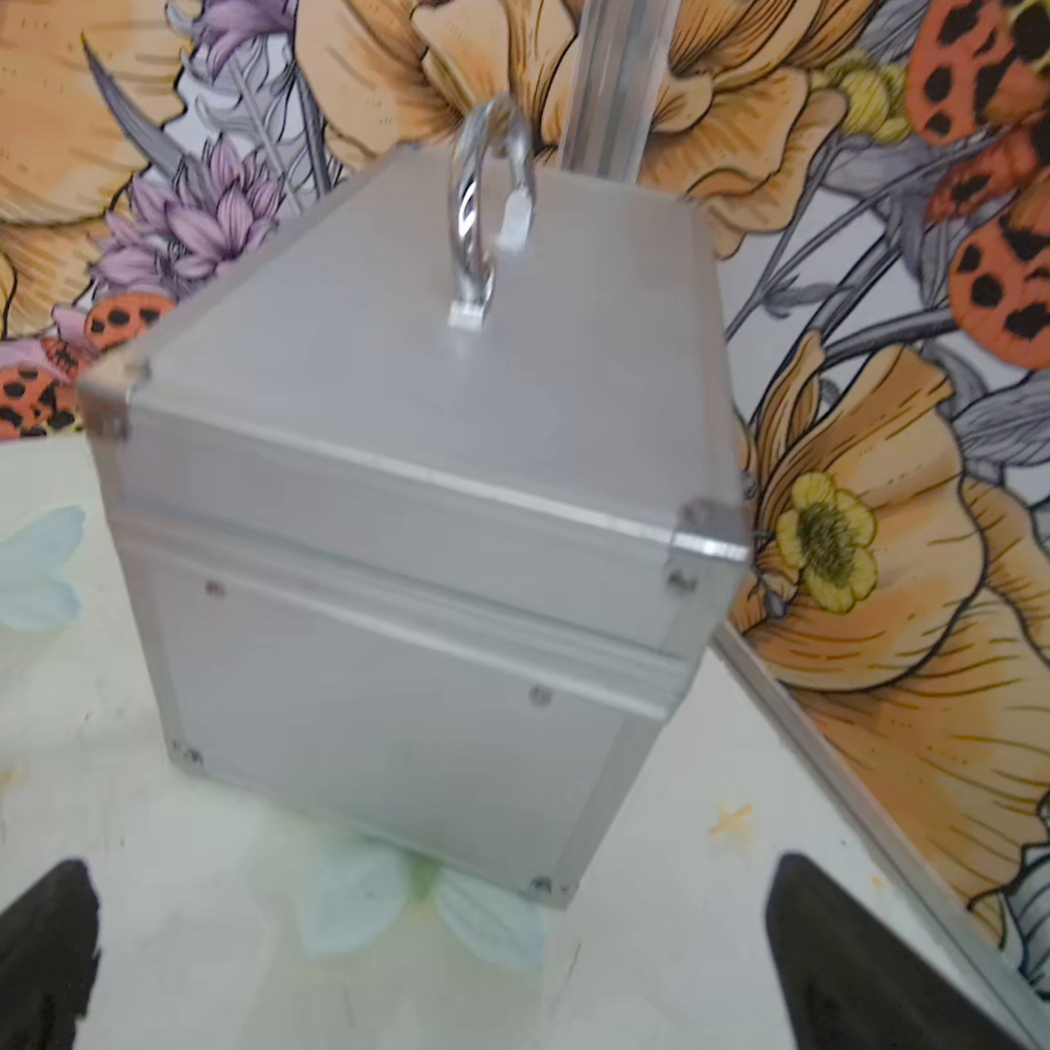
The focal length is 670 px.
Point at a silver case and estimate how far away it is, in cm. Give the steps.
Location: (429, 536)
Edge pixels: (101, 362), (732, 596)
Apparent span = √((732 - 101)² + (596 - 362)²) = 673 px
Physical span ≈ 15.4 cm
Distance = focal length × physical span / apparent span = 670 × 15.4 / 673 = 15.3 cm
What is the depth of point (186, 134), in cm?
36.1
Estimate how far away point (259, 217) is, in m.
0.401
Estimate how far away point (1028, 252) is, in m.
0.240
